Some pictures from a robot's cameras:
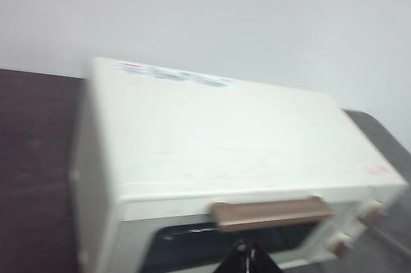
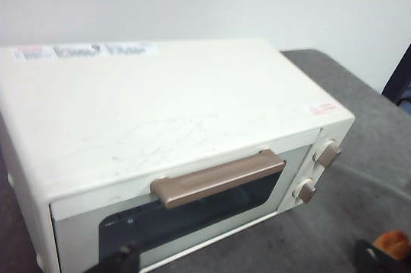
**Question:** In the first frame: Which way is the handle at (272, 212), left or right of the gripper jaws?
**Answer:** right

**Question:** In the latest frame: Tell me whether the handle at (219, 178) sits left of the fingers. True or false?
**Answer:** true

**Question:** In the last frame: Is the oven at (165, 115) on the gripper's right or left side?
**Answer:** left

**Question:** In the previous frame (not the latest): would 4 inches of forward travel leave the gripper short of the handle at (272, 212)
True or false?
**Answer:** true

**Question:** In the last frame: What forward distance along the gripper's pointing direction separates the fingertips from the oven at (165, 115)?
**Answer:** ~8.8 inches

